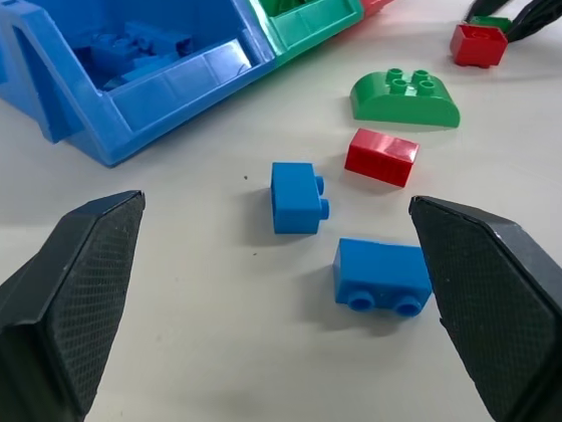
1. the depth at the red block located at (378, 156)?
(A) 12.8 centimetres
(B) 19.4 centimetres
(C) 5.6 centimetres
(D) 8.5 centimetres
(B) 19.4 centimetres
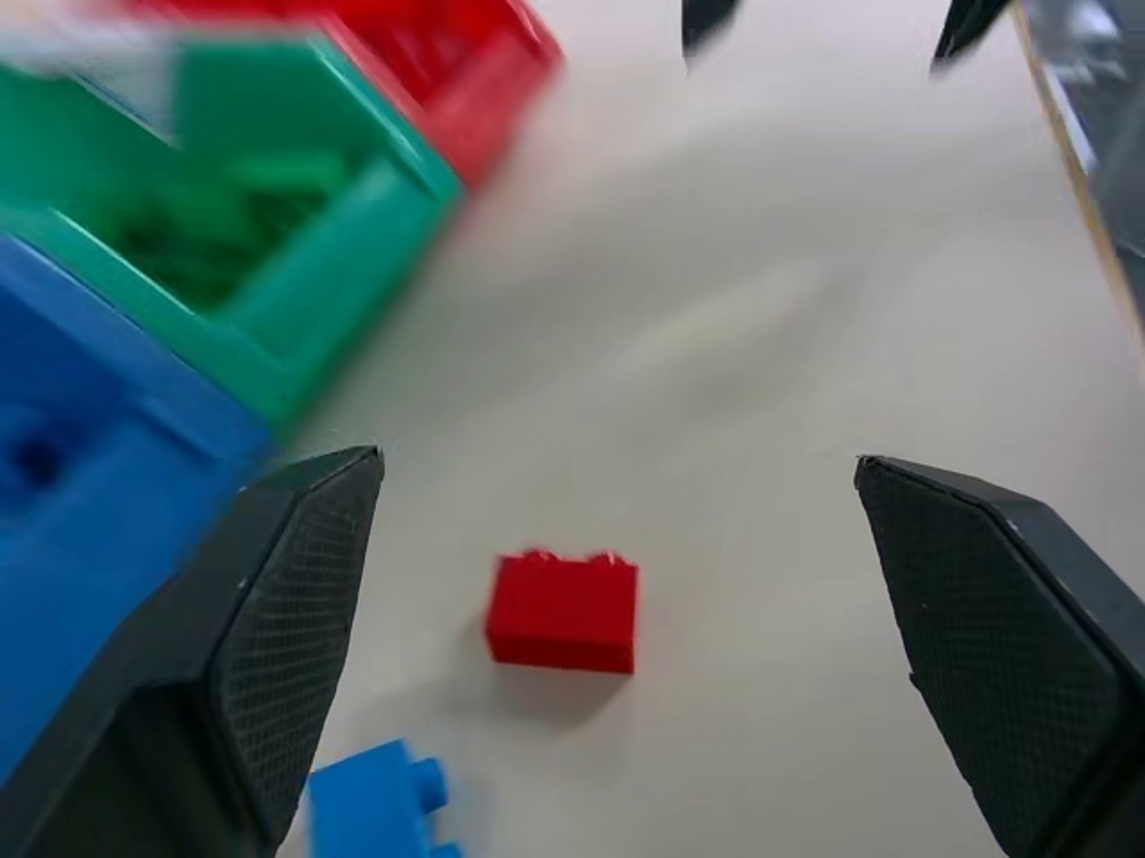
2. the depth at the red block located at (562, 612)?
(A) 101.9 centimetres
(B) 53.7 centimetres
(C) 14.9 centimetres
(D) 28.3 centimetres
(C) 14.9 centimetres
